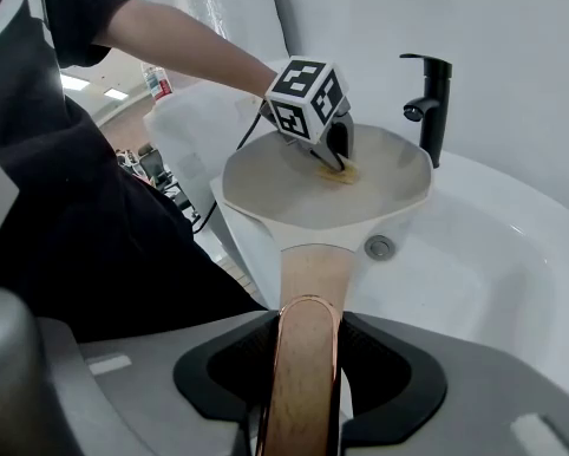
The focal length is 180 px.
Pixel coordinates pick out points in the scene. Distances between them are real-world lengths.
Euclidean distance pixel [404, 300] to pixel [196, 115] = 62.2 cm
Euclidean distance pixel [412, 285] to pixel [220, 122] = 59.1 cm
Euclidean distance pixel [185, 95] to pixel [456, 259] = 68.6 cm
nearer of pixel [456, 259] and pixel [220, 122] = pixel [456, 259]
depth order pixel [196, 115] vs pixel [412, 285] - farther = pixel [196, 115]
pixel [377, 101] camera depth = 35.5 cm
